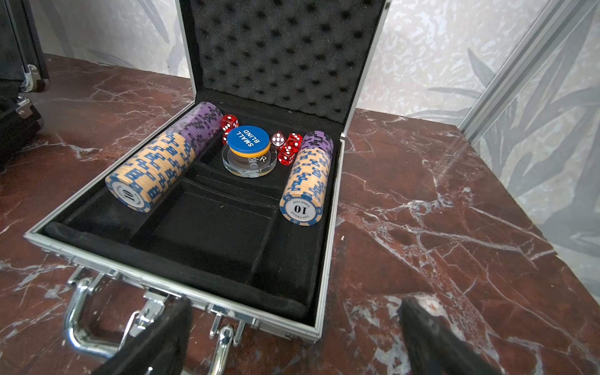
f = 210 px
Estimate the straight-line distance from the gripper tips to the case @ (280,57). around 0.238 meters
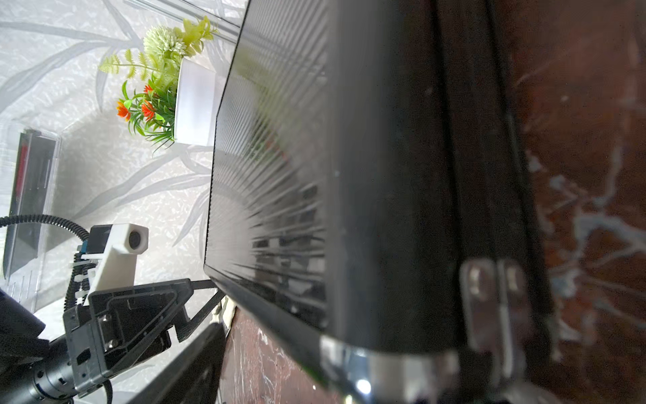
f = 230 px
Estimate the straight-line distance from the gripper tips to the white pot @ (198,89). around 0.376 meters
